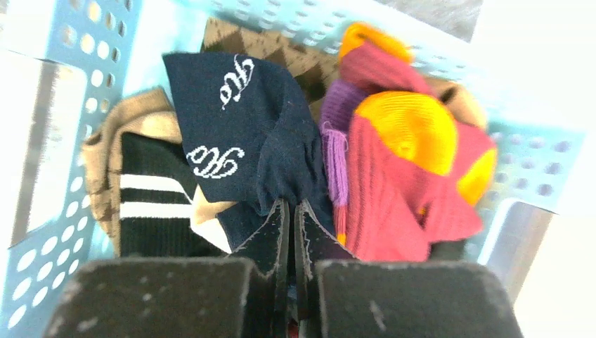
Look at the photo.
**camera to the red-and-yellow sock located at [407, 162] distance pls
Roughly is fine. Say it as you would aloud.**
nineteen centimetres

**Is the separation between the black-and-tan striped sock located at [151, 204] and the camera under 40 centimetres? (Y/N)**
Y

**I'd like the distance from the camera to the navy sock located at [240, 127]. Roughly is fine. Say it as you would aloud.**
seventeen centimetres

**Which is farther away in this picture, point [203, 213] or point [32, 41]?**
point [203, 213]

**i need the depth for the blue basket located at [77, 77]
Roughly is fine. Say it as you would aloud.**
fourteen centimetres

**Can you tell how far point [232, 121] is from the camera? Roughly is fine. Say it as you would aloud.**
seventeen centimetres

